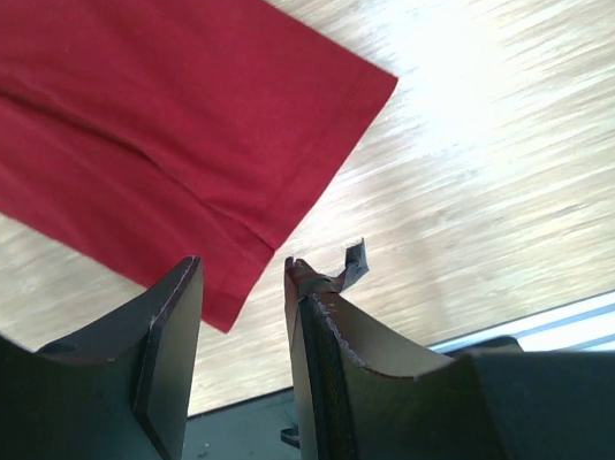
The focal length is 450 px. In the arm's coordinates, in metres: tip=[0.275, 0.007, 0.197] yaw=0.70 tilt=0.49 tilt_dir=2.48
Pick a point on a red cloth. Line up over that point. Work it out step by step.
Red cloth: at (90, 83)
Going straight down, the gripper lands at: (275, 134)
Offset right in the image ≈ -0.131 m
Offset up in the image ≈ 0.033 m
Image right, in the arm's axes = (cos(yaw), sin(yaw)) = (cos(0.70), sin(0.70)) = (0.765, 0.644)
Image up, in the arm's axes = (-sin(yaw), cos(yaw)) = (-0.644, 0.765)
Move = offset right · image right + offset up · image up = -0.131 · (0.765, 0.644) + 0.033 · (-0.644, 0.765) = (-0.121, -0.059) m
Goal = tip + move = (0.275, 0.007) + (-0.121, -0.059) = (0.154, -0.052) m
Distance to move = √((-0.121)² + (-0.059)²) = 0.135 m
Lined up before the move (within 0.02 m)? 0.135 ≥ 0.02, so no
